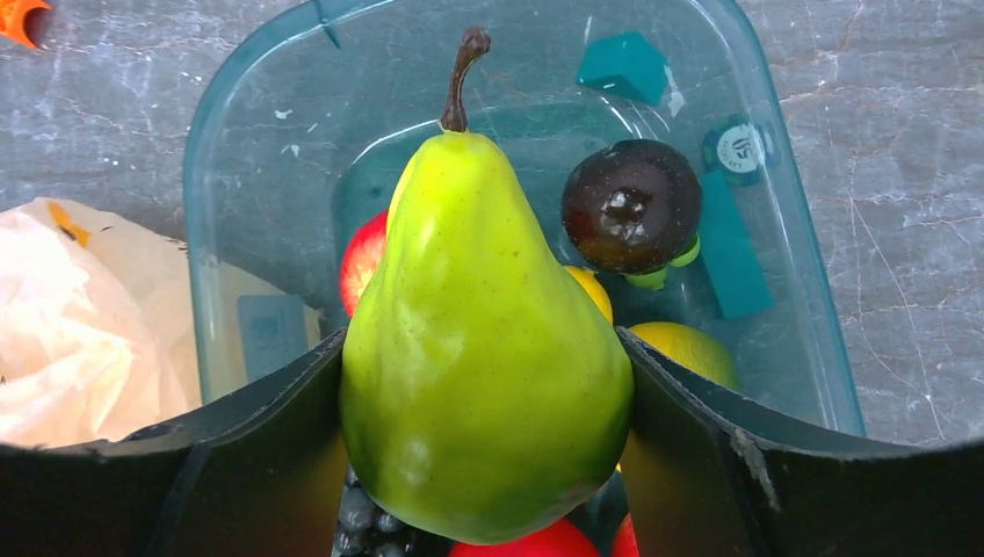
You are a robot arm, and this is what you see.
Planning a pinch grasp on the dark plum @ [630, 202]: how wide is it (cm)? Just the number. Answer: 6.1
Who's closer to the camera, the green pear or the dark plum @ [630, 202]? Answer: green pear
Distance between the teal plastic tray @ [305, 63] and the green pear @ [486, 395] please
I need it in cm. Just the number. Answer: 20.1
